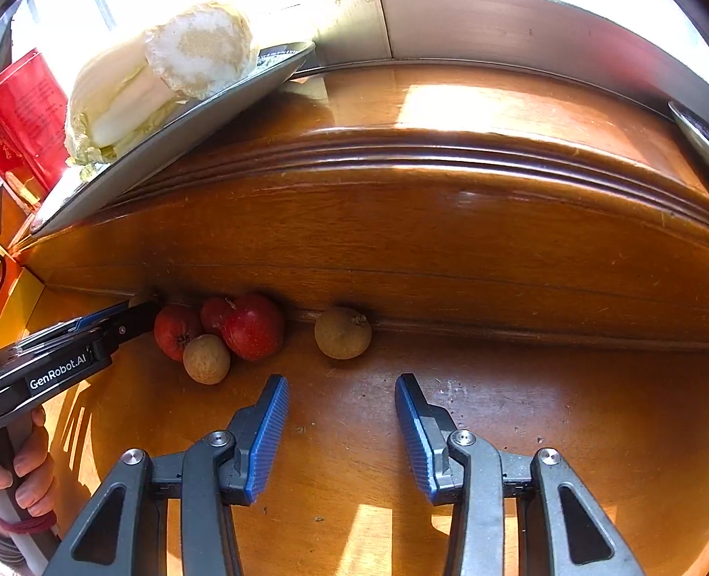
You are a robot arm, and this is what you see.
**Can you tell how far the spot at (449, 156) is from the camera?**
7 cm.

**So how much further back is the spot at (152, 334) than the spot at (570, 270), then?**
9 cm.

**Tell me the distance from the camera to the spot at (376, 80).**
11 cm.

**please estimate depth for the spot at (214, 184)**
10 cm.

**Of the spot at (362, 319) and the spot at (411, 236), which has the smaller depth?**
The spot at (411, 236).

